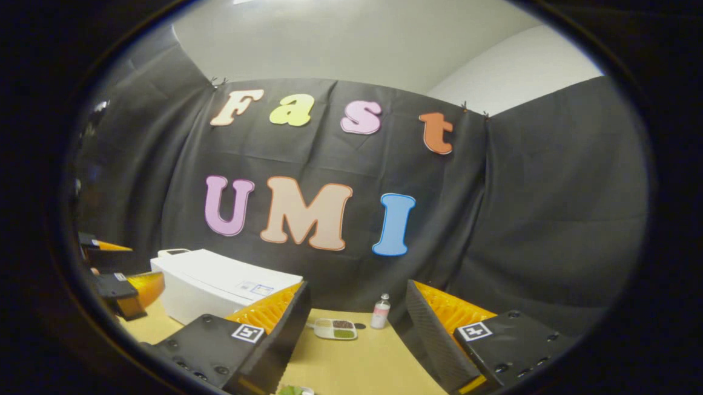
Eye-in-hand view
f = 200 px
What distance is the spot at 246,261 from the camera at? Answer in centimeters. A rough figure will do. 77 centimeters
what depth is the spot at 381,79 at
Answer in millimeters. 1766 millimeters
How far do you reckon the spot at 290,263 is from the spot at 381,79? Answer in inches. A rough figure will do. 84 inches
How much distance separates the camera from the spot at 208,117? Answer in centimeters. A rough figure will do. 82 centimeters
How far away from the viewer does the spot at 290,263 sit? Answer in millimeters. 788 millimeters
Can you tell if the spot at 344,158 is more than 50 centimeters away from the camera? yes
